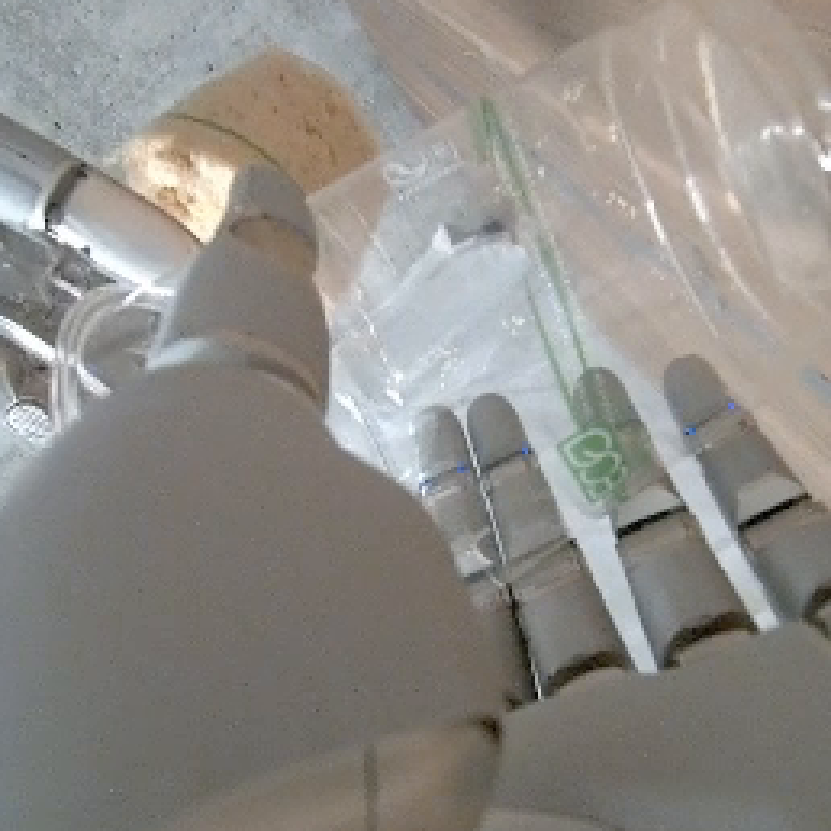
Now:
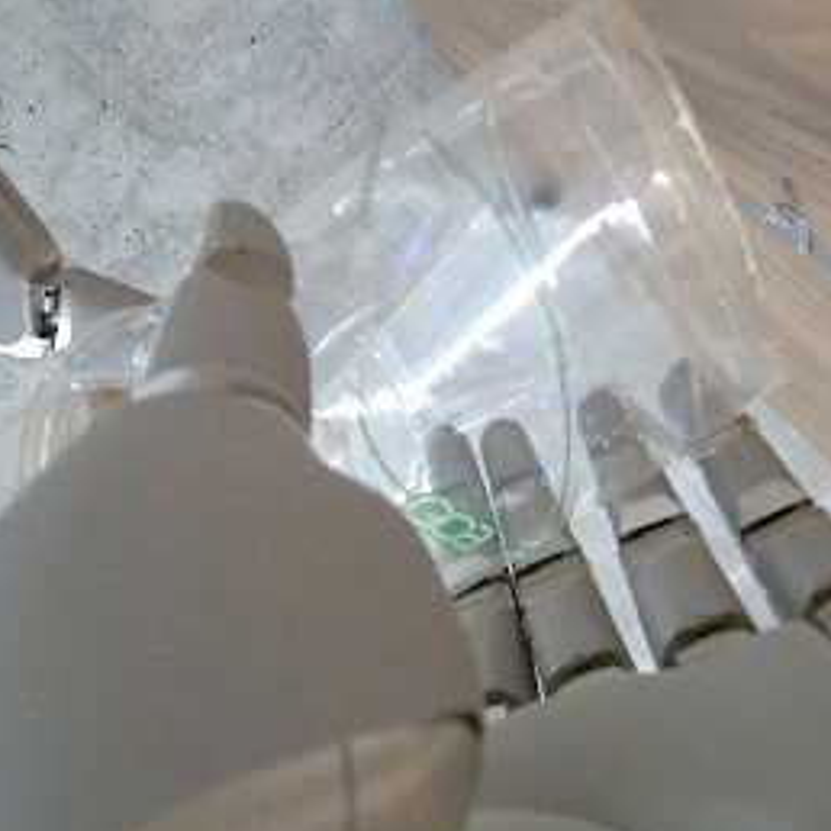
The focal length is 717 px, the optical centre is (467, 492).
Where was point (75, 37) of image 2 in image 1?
[29, 58]
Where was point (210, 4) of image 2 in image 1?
[168, 32]
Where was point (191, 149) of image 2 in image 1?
hidden
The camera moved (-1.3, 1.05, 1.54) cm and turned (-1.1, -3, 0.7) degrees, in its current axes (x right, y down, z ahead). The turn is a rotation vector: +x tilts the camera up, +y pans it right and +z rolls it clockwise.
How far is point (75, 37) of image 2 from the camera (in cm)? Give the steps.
Same point in image 1: (29, 58)
Lens distortion: small, but non-square pixels can throw off triangulation
Estimated depth ≈ 70.9 cm
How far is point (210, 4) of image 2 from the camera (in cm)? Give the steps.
Same point in image 1: (168, 32)
Lens distortion: small, but non-square pixels can throw off triangulation
Estimated depth ≈ 73.8 cm
